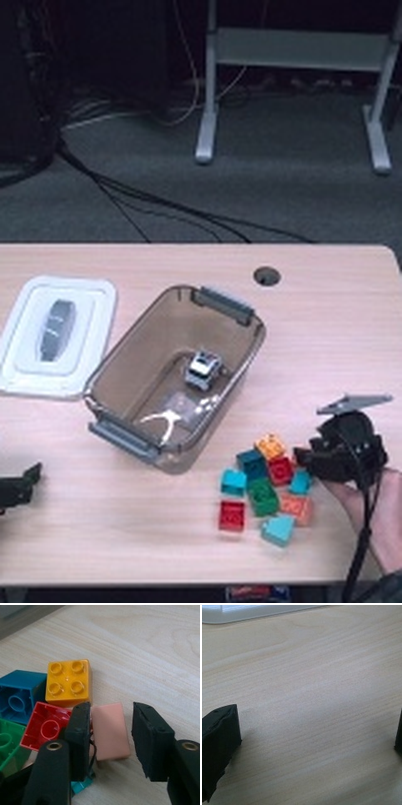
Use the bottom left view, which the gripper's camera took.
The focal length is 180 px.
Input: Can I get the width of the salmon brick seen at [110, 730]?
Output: I'd put it at 1.6 cm.
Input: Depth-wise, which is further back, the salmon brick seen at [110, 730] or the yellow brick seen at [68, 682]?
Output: Looks like the yellow brick.
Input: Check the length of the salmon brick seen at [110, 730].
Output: Roughly 2.8 cm.
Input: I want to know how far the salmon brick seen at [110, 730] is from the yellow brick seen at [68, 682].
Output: Around 5.5 cm, point to point.
